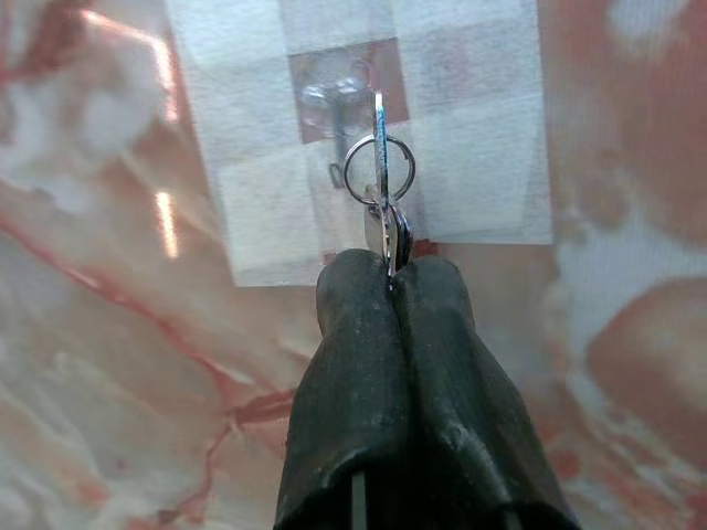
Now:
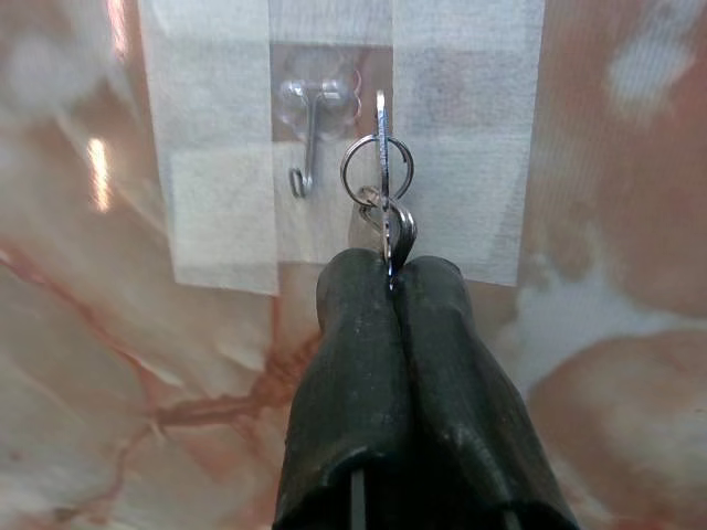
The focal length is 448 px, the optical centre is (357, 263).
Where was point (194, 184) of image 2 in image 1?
[241, 194]
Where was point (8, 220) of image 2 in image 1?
[93, 252]
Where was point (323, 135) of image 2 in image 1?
[346, 129]
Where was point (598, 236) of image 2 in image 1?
[629, 180]
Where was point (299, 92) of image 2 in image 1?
[320, 94]
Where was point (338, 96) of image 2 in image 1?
[354, 91]
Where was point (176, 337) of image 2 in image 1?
[243, 338]
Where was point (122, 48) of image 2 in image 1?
[167, 87]
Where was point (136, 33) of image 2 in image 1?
[176, 71]
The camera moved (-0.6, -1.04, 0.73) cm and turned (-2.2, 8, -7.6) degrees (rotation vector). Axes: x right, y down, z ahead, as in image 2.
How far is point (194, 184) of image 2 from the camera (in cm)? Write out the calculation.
Same point in image 1: (241, 194)
Lens distortion: small
With the camera's turn undone = (241, 194) rotated by (2.2, -8, 7.6) degrees = (182, 153)
Disparity in y = 153 - 184 = -31 px
Pixels from centre = 153 - 263 = -110 px
Depth = (focal length · move down - pixels from centre · move ahead) / disparity = (448 · (-1.04) - (-110) · 0.73) / (-31) = (-465.92 - (-80.3)) / (-31) = -385.62 / (-31) = 12.4 cm
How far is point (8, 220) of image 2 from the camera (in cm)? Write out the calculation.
Same point in image 1: (93, 252)
Lens distortion: small
With the camera's turn undone = (93, 252) rotated by (2.2, -8, 7.6) degrees = (5, 190)
Disparity in y = 190 - 220 = -30 px
Pixels from centre = 190 - 263 = -73 px
Depth = (focal length · move down - pixels from centre · move ahead) / disparity = (448 · (-1.04) - (-73) · 0.73) / (-30) = (-465.92 - (-53.29)) / (-30) = -412.63 / (-30) = 13.8 cm
